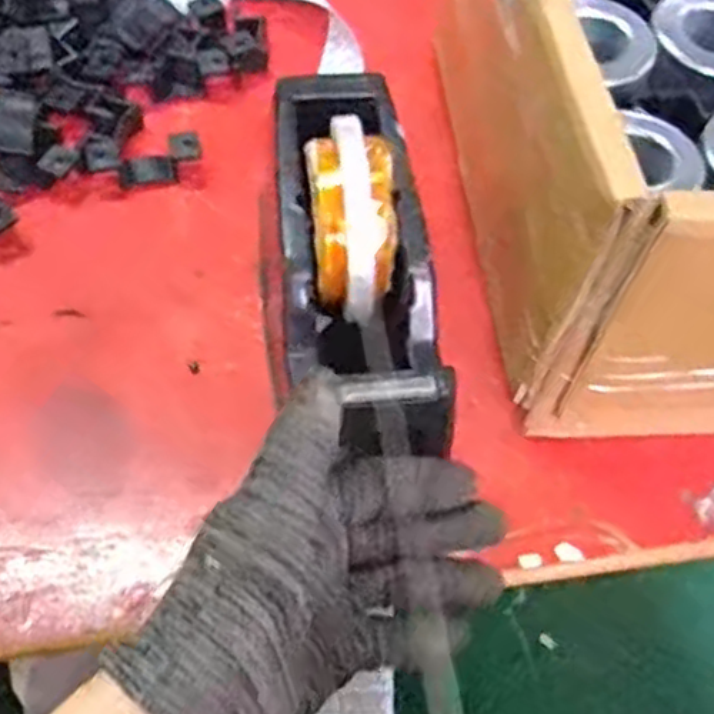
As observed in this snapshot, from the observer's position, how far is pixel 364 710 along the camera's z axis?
40.5 centimetres

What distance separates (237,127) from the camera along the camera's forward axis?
54.9 cm

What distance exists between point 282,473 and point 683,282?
0.539 ft

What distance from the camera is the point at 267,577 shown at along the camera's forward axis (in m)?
0.29

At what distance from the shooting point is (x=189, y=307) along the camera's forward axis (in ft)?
1.60

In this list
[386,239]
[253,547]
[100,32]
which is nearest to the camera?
[253,547]

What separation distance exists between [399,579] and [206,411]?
0.461 ft

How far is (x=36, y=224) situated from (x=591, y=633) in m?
1.00

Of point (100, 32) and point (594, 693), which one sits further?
point (594, 693)

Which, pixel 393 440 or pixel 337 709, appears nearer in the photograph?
pixel 393 440

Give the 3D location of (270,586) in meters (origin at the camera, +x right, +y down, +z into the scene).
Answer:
(-0.027, 0.071, 0.287)

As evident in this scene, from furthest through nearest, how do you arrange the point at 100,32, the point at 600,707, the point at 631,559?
the point at 600,707, the point at 100,32, the point at 631,559

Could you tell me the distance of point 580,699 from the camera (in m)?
1.27

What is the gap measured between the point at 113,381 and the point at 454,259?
0.638ft

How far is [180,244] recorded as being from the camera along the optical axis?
511 millimetres

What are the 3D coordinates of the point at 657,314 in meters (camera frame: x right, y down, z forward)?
(0.117, -0.017, 0.360)

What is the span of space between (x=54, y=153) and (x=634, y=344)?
1.084ft

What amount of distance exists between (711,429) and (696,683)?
0.95 metres

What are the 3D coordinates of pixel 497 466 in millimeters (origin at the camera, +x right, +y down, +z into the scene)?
(67, 52, 444)

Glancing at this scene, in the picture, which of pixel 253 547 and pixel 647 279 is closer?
pixel 253 547

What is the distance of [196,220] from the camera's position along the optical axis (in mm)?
520

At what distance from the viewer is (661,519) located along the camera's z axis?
44.0 cm

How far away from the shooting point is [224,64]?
560mm
